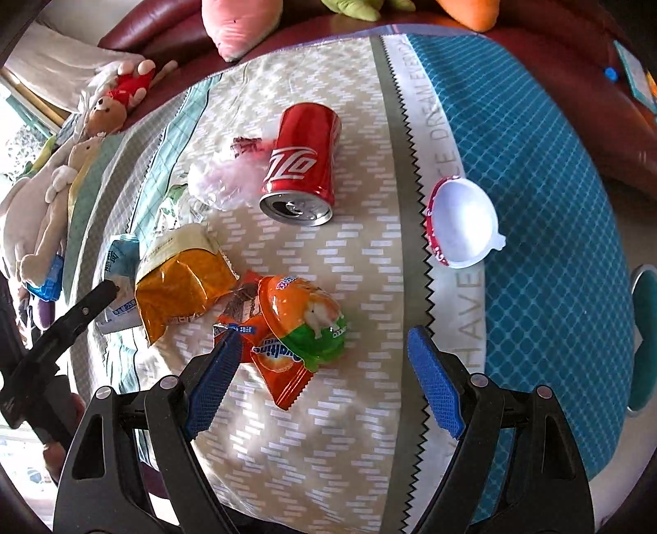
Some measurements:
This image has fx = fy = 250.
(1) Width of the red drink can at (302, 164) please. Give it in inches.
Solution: Just about 1.8 inches.
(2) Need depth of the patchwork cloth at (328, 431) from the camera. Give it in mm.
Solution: Estimated at 152 millimetres.
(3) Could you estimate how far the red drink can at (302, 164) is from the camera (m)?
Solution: Roughly 0.159 metres.
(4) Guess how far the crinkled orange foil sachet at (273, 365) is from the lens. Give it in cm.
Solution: Approximately 14.5 centimetres.
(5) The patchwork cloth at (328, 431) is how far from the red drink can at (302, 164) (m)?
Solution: Around 0.187 metres, point to point.
